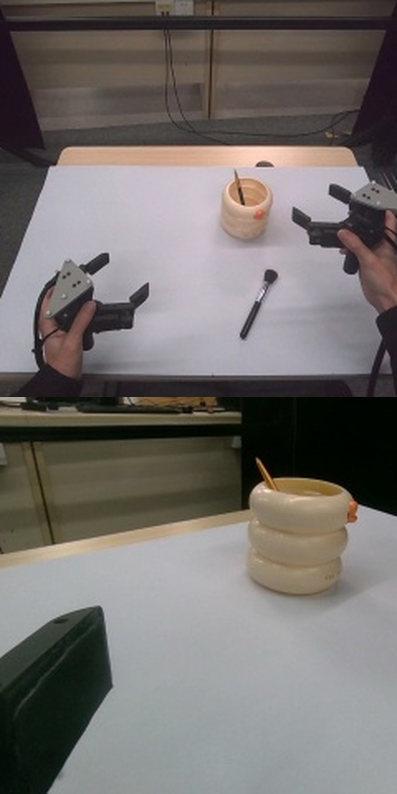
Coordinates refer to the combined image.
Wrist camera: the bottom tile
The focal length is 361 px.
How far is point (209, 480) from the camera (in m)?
1.856
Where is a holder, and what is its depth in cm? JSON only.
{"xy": [298, 535], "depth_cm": 33.2}
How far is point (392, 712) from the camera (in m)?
0.235
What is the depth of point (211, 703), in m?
0.233
